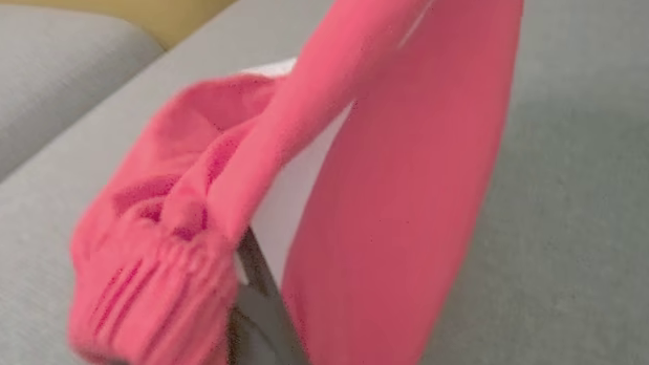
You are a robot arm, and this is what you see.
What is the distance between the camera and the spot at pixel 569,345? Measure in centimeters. 21.7 cm
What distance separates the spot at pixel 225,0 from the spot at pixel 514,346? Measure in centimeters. 58.6 cm
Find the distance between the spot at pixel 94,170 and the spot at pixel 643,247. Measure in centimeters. 29.2 cm
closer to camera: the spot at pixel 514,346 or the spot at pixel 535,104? the spot at pixel 514,346
